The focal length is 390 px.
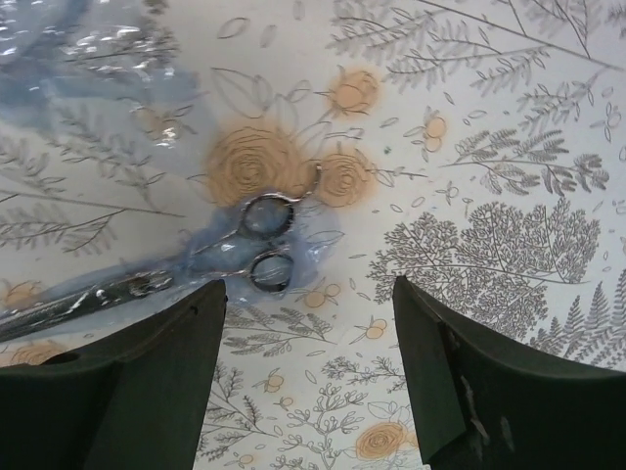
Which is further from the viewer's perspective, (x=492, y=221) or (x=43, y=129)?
(x=492, y=221)

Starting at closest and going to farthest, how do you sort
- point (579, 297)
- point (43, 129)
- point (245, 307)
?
1. point (43, 129)
2. point (245, 307)
3. point (579, 297)

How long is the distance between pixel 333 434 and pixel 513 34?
25.5 centimetres

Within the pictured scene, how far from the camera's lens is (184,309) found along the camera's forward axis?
0.109m

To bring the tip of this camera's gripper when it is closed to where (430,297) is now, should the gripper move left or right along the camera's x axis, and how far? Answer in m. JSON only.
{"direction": "right", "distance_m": 0.039}

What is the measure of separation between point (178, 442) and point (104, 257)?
104 millimetres

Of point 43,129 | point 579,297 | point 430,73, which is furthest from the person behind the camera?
point 579,297

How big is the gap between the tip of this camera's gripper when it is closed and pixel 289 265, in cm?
4.9

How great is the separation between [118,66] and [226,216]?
72 mm

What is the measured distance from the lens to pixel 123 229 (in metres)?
0.168

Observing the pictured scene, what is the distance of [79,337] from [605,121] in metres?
0.294

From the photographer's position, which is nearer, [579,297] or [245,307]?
[245,307]

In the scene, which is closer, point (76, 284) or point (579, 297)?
point (76, 284)

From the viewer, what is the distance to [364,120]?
0.173 meters

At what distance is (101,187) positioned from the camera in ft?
0.520

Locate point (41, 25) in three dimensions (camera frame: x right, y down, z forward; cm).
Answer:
(-9.4, -7.3, 13.1)

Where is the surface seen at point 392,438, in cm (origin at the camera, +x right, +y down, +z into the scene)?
(5.8, 14.6, 28.0)

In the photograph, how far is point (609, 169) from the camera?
21.9 cm

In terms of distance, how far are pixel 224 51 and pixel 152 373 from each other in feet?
0.397

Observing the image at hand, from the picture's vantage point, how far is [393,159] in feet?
0.605

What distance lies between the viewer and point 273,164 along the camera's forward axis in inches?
6.75

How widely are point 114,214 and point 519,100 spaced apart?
0.197 meters

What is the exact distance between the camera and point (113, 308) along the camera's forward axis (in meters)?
0.183

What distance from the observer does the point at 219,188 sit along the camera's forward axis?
17.1 centimetres

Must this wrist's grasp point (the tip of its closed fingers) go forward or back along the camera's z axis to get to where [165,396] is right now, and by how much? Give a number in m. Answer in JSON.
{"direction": "back", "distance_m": 0.060}

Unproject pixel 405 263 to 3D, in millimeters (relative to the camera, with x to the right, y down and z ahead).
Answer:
(51, 14, 213)

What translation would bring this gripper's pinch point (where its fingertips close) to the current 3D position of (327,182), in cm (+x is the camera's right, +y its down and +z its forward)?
(0.8, -4.6, 3.2)
